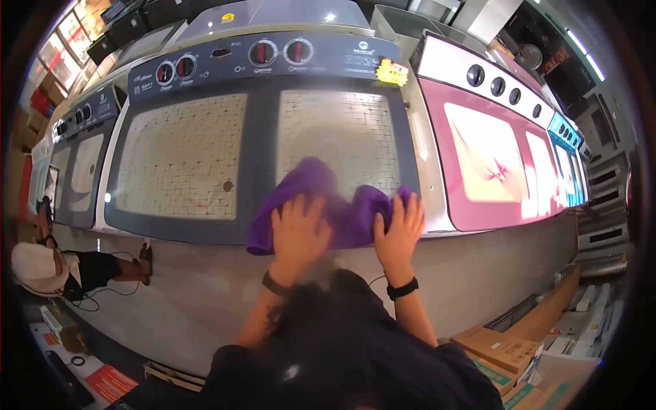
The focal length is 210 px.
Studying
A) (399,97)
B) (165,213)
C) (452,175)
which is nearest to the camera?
(165,213)

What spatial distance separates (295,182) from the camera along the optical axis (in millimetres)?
414

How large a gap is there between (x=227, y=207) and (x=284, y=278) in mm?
188

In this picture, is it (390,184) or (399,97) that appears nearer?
(390,184)

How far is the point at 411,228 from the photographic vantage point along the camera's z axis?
405 mm

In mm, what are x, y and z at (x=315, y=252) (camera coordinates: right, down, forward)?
(-11, 93, 374)

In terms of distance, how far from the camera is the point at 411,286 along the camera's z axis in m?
0.372

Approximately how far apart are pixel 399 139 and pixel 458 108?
0.234 meters

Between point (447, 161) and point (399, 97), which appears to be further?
point (399, 97)

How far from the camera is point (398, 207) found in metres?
0.410

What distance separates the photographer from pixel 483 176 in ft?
1.440

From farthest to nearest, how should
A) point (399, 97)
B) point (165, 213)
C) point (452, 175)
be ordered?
point (399, 97), point (452, 175), point (165, 213)

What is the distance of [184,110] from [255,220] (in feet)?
1.216

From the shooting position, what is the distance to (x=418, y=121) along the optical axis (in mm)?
506

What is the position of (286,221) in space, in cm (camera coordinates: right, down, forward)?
(-6.6, 3.9, 38.7)

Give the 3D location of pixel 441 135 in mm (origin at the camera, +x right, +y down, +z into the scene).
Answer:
(303, -166, 451)

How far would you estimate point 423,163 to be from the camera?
50.0cm

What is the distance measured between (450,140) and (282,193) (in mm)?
432

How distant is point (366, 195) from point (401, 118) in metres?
0.241

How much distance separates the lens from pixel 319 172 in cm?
41.9

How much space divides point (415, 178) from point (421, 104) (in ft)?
0.727

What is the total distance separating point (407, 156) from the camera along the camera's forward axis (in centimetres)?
47.2
